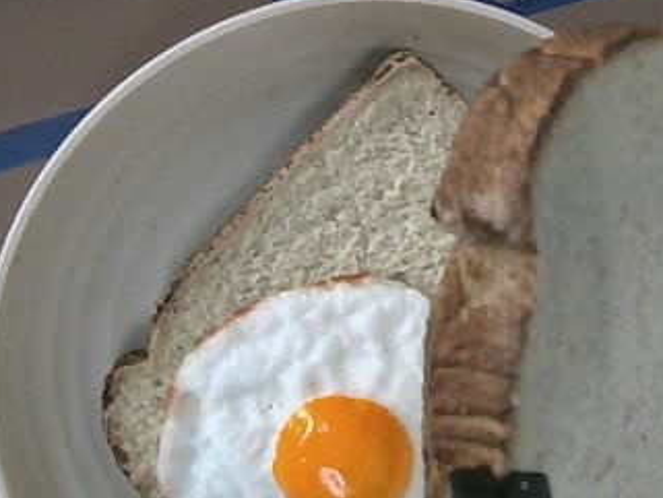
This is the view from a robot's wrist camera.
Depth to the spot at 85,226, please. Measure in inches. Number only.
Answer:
10
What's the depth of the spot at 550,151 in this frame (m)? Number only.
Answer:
0.15
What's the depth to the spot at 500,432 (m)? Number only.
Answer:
0.15
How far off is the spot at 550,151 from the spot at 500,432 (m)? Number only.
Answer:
0.04
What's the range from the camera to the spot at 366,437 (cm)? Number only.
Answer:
25
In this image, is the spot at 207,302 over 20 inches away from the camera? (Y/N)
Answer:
N
